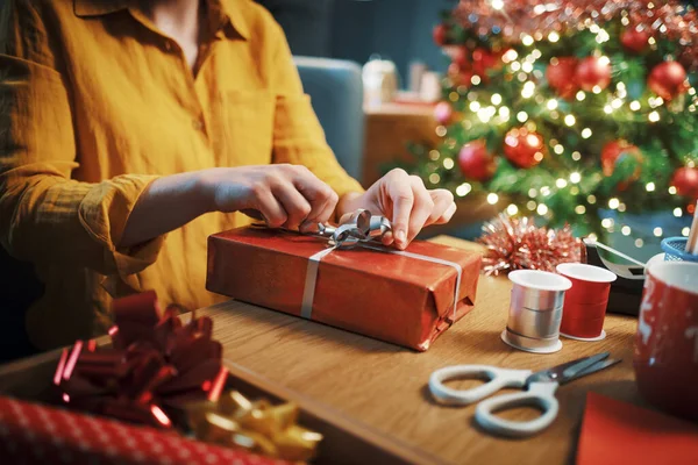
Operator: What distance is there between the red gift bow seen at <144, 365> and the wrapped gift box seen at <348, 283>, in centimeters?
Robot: 21.3 centimeters.
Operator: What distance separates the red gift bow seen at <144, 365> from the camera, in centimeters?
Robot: 60.8 centimeters.
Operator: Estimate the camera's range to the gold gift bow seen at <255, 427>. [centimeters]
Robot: 56.2 centimeters.
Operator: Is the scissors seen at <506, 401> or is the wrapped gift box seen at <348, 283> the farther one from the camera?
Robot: The wrapped gift box.
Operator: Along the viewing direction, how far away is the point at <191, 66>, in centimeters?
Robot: 111.1 centimeters.
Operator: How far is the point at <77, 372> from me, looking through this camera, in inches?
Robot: 24.1 inches.
